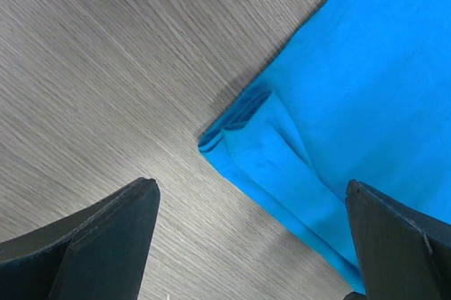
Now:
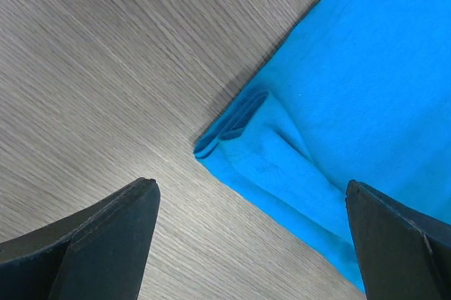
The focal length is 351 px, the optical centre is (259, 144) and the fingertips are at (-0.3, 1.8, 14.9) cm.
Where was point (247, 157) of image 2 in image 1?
[247, 150]
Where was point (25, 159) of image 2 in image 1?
[39, 150]
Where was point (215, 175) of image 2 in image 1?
[217, 170]
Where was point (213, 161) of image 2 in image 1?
[216, 155]
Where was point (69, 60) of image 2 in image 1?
[85, 56]
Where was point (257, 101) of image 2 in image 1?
[259, 99]
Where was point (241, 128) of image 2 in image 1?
[243, 122]
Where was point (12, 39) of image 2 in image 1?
[33, 36]
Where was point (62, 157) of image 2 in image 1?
[74, 149]
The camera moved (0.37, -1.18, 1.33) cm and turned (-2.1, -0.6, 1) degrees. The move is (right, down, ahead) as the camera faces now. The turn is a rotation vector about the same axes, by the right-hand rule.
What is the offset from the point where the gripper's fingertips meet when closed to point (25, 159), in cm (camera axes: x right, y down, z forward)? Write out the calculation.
In image 1: (39, 150)
Lens distortion: small
Corrected for the turn = (39, 150) rotated by (2.1, 0.6, -1) degrees = (44, 141)
Parallax in x = 44 - 25 = 19 px
Pixels from centre = 44 - 259 = -215 px
Depth = (focal length * move right - pixels from centre * move ahead) / parallax = (351 * 0.37 - (-215) * 1.33) / 19 = (129.87 - (-285.95)) / 19 = 415.82 / 19 = 21.9 cm
Right of the camera: about -14.8 cm
Down from the camera: about 1.0 cm
Offset = (right, down, depth) - fingertips = (-14.8, 1.0, 21.9) - (-0.3, 1.8, 14.9) = (-14.5, -0.8, 7.0) cm
If I closed now, would that point be between the fingertips? no
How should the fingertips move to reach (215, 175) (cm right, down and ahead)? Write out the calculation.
In image 1: (217, 170)
Lens distortion: small
Corrected for the turn = (217, 170) rotated by (2.1, 0.6, -1) degrees = (221, 158)
Parallax in y = 158 - 175 = -17 px
Pixels from centre = 158 - 144 = 14 px
Depth = (focal length * move down - pixels from centre * move ahead) / parallax = (351 * (-1.18) - 14 * 1.33) / (-17) = (-414.18 - 18.62) / (-17) = -432.8 / (-17) = 25.5 cm
Right of the camera = (x - centre x) * depth / focal length = (215 - 259) * 25.5 / 351 = -3.2 cm
Down from the camera = (y - centre y) * depth / focal length = (175 - 144) * 25.5 / 351 = 2.3 cm
Offset = (right, down, depth) - fingertips = (-3.2, 2.3, 25.5) - (-0.3, 1.8, 14.9) = (-2.9, 0.5, 10.6) cm
If I closed now, would that point be between the fingertips? no
